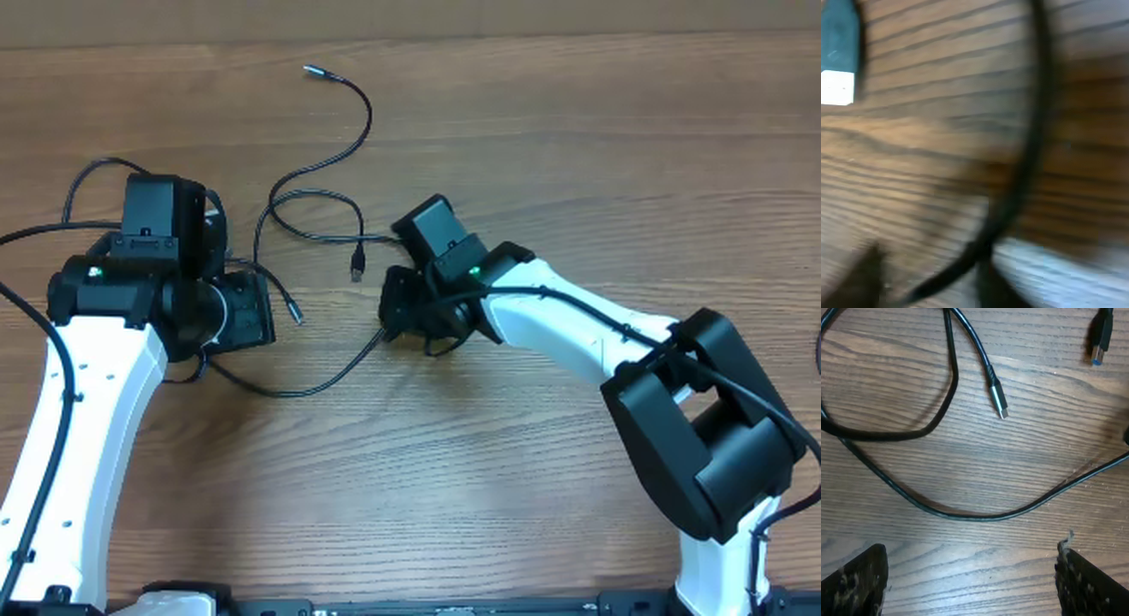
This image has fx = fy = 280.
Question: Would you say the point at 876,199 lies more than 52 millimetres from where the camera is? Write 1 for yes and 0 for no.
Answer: 1

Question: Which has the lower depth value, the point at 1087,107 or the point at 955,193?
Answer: The point at 1087,107.

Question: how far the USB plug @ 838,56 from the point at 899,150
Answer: 45 millimetres.

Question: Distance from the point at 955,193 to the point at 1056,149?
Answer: 41 millimetres.

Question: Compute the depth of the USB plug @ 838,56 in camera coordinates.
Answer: 102 millimetres.

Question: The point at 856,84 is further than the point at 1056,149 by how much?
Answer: 21 millimetres.

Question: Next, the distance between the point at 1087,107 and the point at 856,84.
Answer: 90 millimetres.

